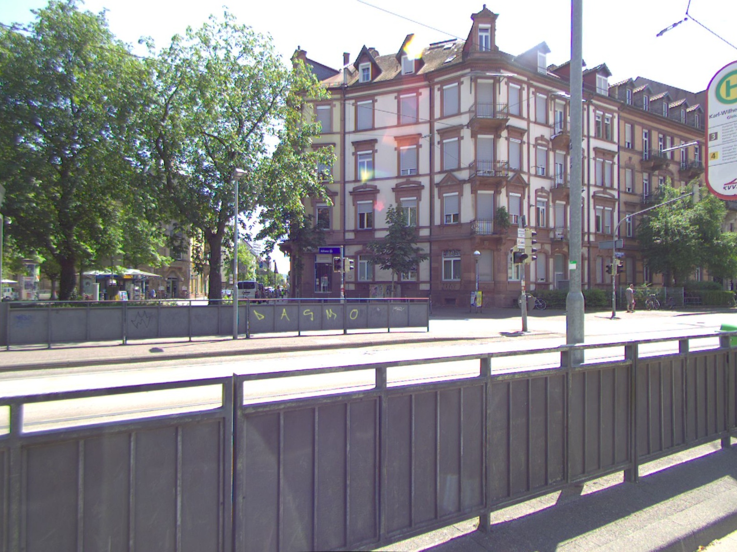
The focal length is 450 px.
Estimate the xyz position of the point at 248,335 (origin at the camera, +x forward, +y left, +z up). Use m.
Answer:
(11.36, 3.05, -1.44)

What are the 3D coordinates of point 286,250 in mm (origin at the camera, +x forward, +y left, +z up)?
(36460, 6640, 1963)

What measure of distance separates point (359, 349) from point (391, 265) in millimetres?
18192

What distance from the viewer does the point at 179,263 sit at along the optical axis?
63.9m

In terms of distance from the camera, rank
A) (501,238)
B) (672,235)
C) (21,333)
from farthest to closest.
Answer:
1. (672,235)
2. (501,238)
3. (21,333)

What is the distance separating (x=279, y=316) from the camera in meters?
12.1

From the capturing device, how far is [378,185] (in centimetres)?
3344

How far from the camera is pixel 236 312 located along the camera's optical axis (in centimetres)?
1148

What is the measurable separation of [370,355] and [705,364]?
6.12 m

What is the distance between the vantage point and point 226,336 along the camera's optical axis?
440 inches

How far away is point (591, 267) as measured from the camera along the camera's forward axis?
35.8 metres

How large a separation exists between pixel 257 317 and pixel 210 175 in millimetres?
9034

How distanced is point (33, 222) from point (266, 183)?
8.78 m

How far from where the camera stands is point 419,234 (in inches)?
1270

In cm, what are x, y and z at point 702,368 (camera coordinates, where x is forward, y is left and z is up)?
(390, -280, -75)

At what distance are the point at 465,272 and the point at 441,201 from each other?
16.5 ft

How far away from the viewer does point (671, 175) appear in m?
42.6

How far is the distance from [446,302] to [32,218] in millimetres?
23233

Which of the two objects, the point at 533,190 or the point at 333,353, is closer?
the point at 333,353

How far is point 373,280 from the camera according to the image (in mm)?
32909

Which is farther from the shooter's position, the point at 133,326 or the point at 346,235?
the point at 346,235

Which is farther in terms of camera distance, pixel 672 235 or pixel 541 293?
pixel 672 235

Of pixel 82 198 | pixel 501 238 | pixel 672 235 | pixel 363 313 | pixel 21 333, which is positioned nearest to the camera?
pixel 21 333
